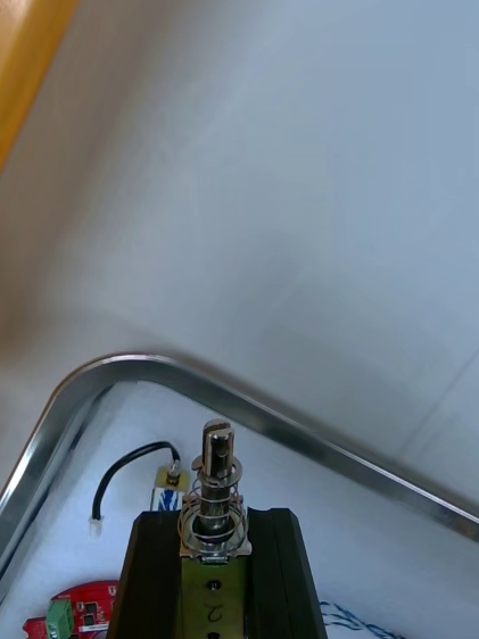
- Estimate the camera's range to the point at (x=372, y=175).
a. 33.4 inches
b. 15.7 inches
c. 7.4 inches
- c
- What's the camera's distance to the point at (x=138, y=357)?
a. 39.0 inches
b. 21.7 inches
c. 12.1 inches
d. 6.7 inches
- d
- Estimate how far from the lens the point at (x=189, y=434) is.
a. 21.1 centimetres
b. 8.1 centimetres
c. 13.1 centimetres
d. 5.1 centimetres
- a
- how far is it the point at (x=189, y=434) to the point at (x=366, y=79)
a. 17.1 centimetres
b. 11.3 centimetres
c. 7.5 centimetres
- a
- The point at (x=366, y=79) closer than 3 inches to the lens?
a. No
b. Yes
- a
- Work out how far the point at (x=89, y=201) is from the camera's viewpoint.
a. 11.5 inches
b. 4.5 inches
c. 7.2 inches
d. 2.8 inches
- c
